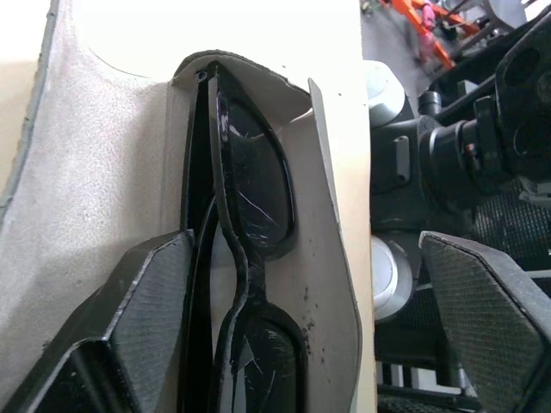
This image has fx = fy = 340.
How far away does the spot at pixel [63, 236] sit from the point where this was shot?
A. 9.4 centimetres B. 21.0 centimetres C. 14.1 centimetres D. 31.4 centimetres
A.
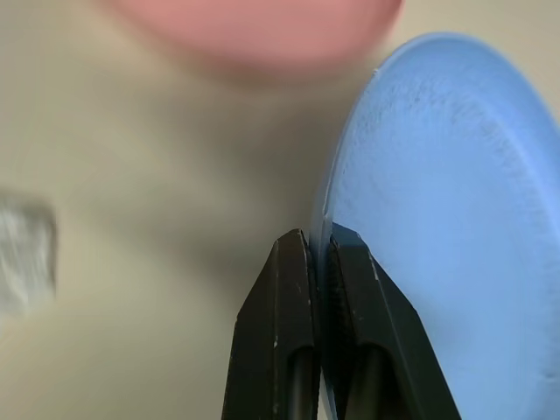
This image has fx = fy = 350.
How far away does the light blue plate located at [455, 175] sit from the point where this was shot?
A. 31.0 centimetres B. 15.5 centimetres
B.
